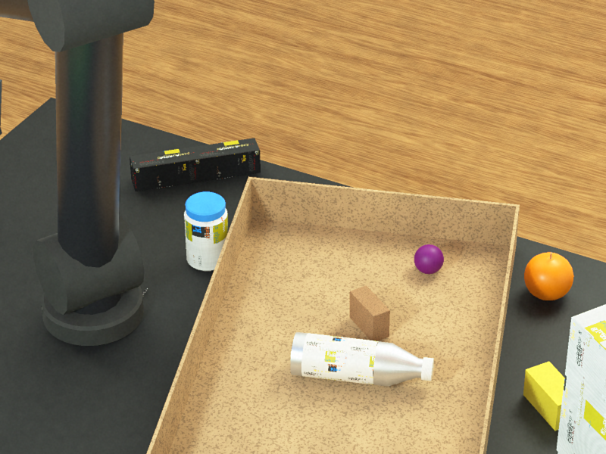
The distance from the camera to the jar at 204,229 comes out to 2.44 m.
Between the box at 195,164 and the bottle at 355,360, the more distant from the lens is the box.
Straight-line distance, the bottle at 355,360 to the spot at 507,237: 0.39 m.
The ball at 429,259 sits 2.46 m from the camera.
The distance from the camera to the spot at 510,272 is 2.42 m.
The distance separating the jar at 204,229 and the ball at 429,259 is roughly 0.32 m.
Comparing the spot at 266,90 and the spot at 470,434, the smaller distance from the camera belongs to the spot at 470,434.
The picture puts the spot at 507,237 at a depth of 2.53 m.
